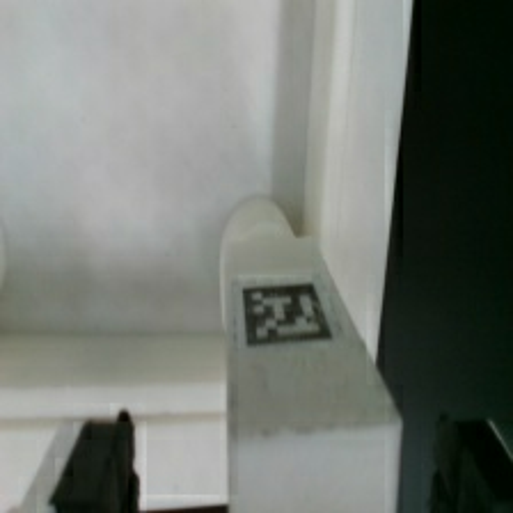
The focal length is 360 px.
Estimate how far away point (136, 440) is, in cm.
13.1
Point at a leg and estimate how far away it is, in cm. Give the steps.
Position in the image: (294, 344)
Edges: (227, 359), (367, 354)
Size in pixels = sqrt((367 - 227)^2 + (359 - 354)^2) = 140 px
Actual size ≈ 3.0 cm
Distance from the camera = focal length * actual size / size in pixels = 360 * 3.0 / 140 = 7.7 cm
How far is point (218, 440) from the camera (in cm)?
13.7
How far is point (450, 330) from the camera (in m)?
0.181
